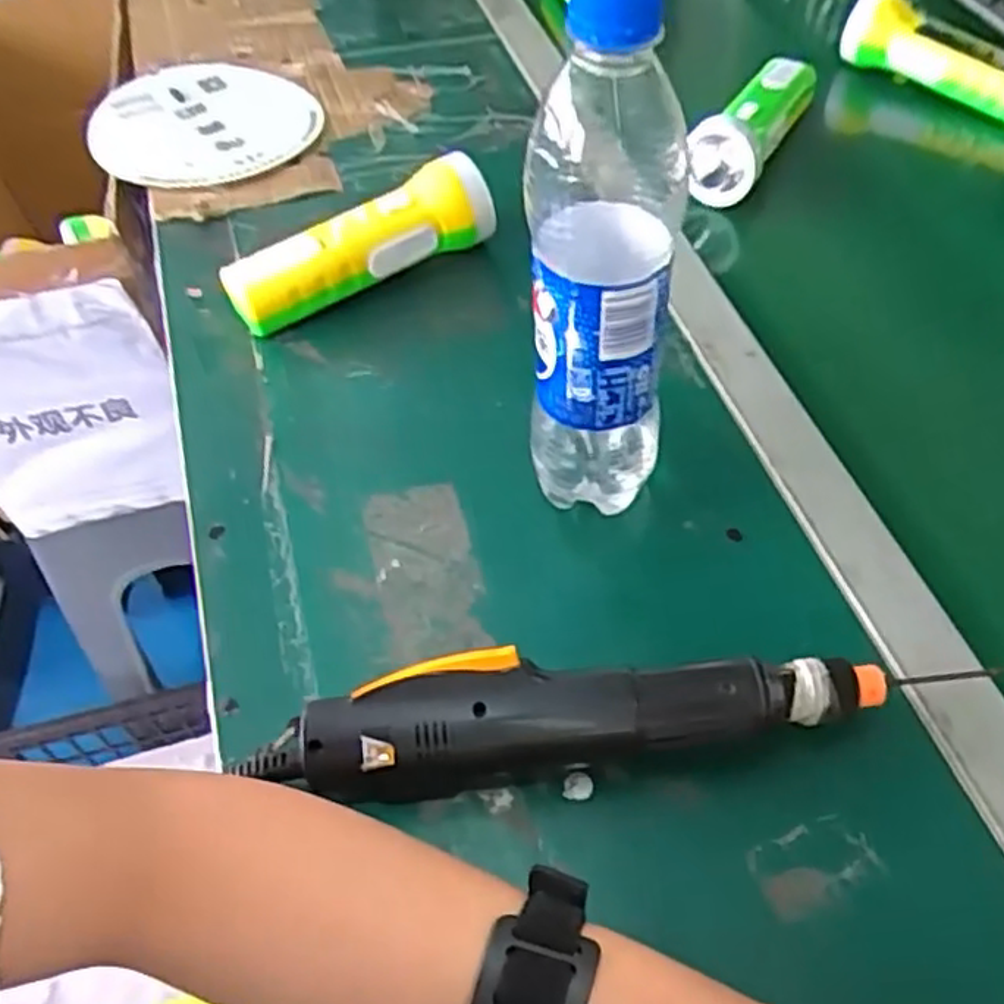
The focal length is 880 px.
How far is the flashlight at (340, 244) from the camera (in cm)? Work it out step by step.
Opposite edges: (228, 300), (487, 188)
Real span ≈ 17.5 cm
Apparent span = √((487 − 228)² + (300 − 188)²) = 282 px
Depth = focal length × real span ÷ apparent span = 880 × 17.5 ÷ 282 = 54.6 cm
